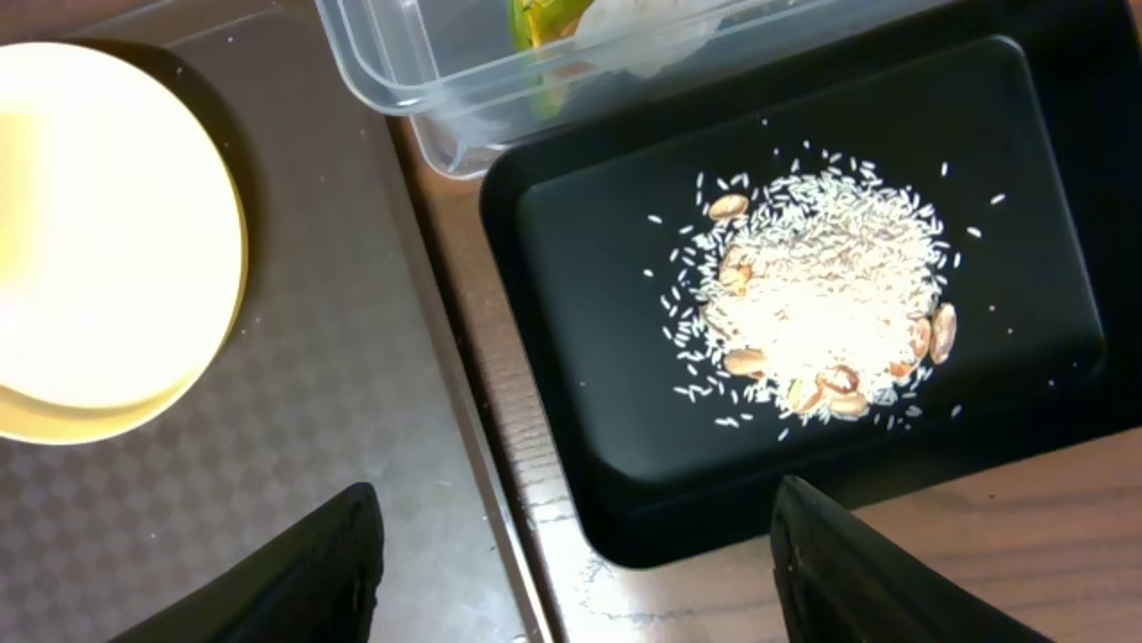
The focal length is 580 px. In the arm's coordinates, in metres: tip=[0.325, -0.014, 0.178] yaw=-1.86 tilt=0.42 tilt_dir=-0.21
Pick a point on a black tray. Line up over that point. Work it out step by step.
Black tray: pixel (589, 233)
Where the gripper would land: (580, 386)
Gap right in the image: about 0.003 m
Gap up in the image: about 0.074 m
Image right, in the arm's axes = (cos(yaw), sin(yaw)) = (cos(-1.86), sin(-1.86)) = (-0.285, -0.958)
Image up, in the arm's axes = (-sin(yaw), cos(yaw)) = (0.958, -0.285)
Move = gap right * image right + gap up * image up = 0.003 * (-0.285, -0.958) + 0.074 * (0.958, -0.285) = (0.070, -0.024) m
Goal = tip + move = (0.325, -0.014) + (0.070, -0.024) = (0.395, -0.038) m
Length of the move = sqrt(0.070^2 + (-0.024)^2) = 0.074 m
Lined up before moving (within 0.02 m)? 0.074 >= 0.02, so no
